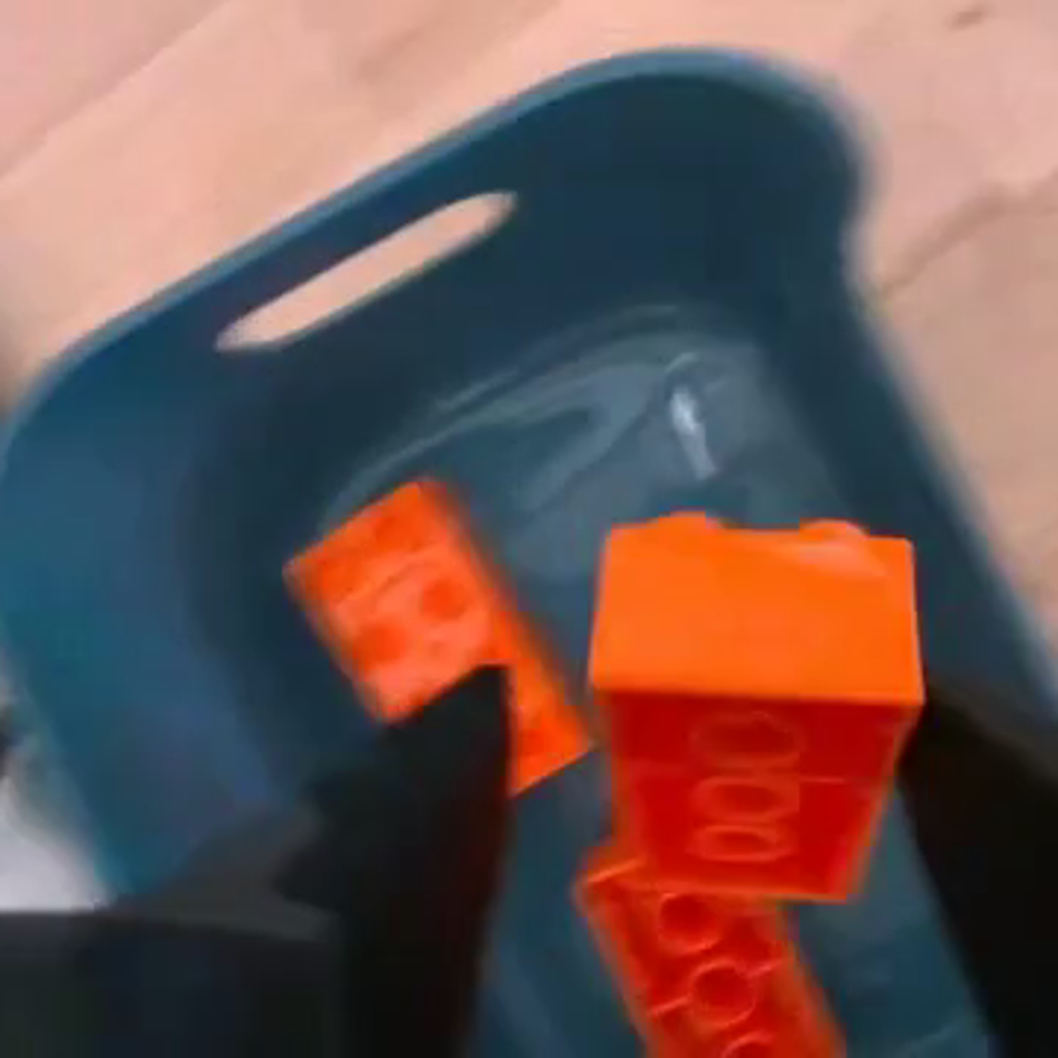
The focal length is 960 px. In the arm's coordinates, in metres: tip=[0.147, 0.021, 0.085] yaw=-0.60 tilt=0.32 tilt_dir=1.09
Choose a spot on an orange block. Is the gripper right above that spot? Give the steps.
Orange block: at (756, 700)
Spot straight below the gripper: (707, 704)
Gap right in the image ≈ 0.004 m
Gap up in the image ≈ 0.004 m
Image right, in the arm's axes = (cos(yaw), sin(yaw)) = (cos(-0.60), sin(-0.60)) = (0.825, -0.565)
Image up, in the arm's axes = (-sin(yaw), cos(yaw)) = (0.565, 0.825)
Move = gap right * image right + gap up * image up = 0.004 * (0.825, -0.565) + 0.004 * (0.565, 0.825) = (0.006, 0.001) m
Target = tip + move = (0.147, 0.021) + (0.006, 0.001) = (0.153, 0.022) m
Distance to move = sqrt(0.006^2 + 0.001^2) = 0.006 m
Lined up (within 0.02 m)? 0.006 < 0.02, so yes
